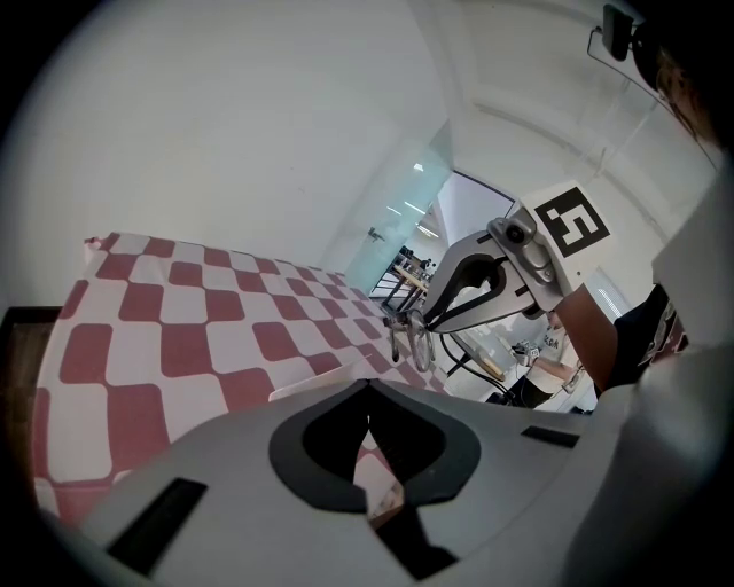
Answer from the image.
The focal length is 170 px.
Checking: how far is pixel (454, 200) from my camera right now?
Roughly 96.2 in.
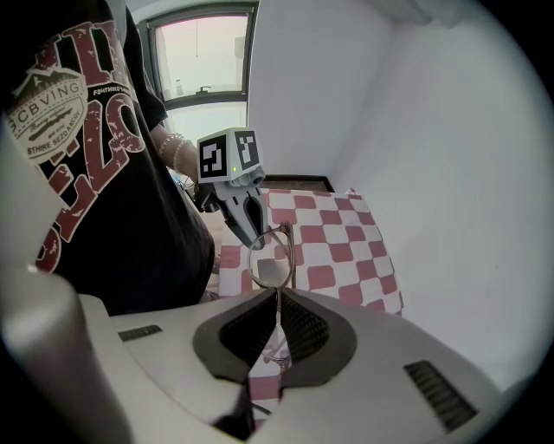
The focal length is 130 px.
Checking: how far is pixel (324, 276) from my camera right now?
Roughly 13.9 in.
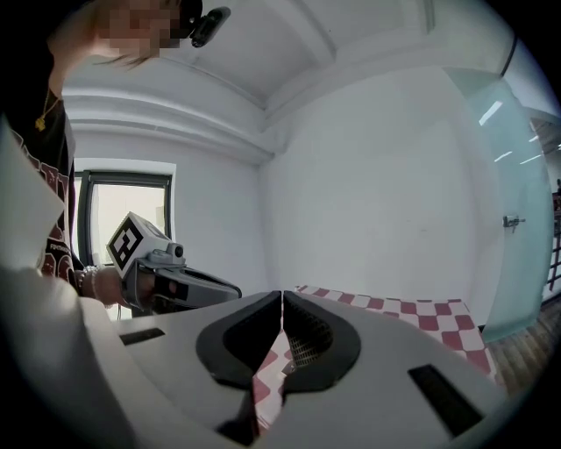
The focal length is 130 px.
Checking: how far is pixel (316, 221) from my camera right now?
Roughly 50.2 in.
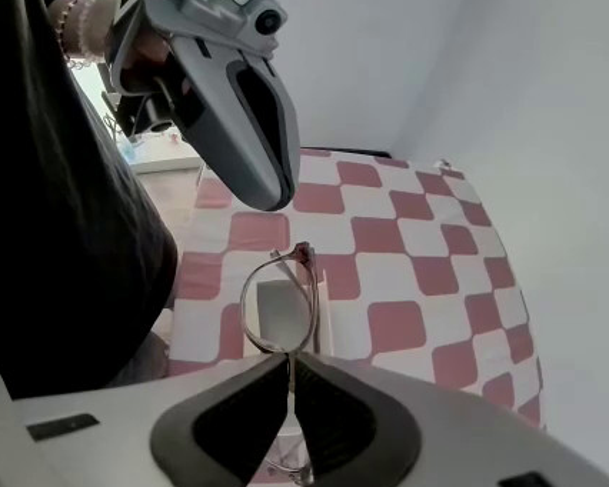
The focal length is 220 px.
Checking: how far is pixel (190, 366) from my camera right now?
Roughly 8.0 in.
